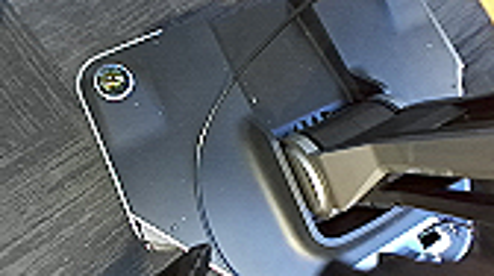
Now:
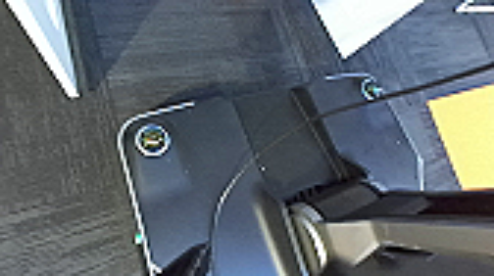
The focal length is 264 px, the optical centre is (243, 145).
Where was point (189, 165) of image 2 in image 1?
[162, 106]
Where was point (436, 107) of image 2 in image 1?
out of view
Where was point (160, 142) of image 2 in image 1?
[122, 83]
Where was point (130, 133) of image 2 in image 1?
[89, 77]
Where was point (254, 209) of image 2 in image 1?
[242, 147]
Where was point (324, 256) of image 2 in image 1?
[322, 192]
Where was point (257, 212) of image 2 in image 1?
[246, 150]
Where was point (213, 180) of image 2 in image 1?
[191, 119]
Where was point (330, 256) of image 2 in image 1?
[328, 192]
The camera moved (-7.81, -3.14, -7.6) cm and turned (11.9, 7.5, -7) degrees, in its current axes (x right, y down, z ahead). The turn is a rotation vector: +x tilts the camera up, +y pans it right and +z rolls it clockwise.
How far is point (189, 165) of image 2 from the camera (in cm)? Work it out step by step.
Match in image 1: (162, 106)
Lens distortion: small
Corrected for the turn = (162, 106) rotated by (-11.9, -7.5, 7) degrees = (126, 148)
Shift in x = 126 - 189 = -63 px
Pixels from centre = 126 - 243 = -117 px
Depth = (focal length × move right - pixels from centre × move ahead) / shift = (264 × (-7.81) - (-117) × (-7.6)) / (-63) = (-2061.84 - 889.2) / (-63) = -2951.04 / (-63) = 46.8 cm
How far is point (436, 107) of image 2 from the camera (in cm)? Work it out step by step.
Match in image 1: out of view, so can't triangulate
Depth ≈ 126.3 cm
